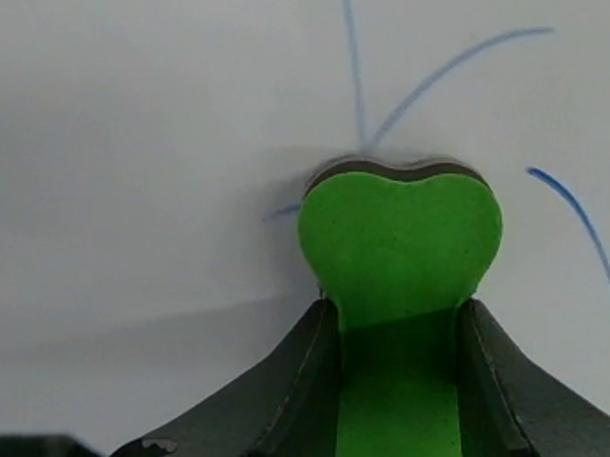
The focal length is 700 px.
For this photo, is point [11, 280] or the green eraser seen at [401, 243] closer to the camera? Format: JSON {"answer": "green eraser seen at [401, 243]"}
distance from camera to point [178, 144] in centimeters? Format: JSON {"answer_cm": 14.4}
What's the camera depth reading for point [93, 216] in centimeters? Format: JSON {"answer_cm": 15.0}
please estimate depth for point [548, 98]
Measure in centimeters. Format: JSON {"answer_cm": 13.5}
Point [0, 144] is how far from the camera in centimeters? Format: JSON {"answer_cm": 14.7}
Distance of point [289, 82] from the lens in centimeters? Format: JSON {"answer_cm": 13.9}
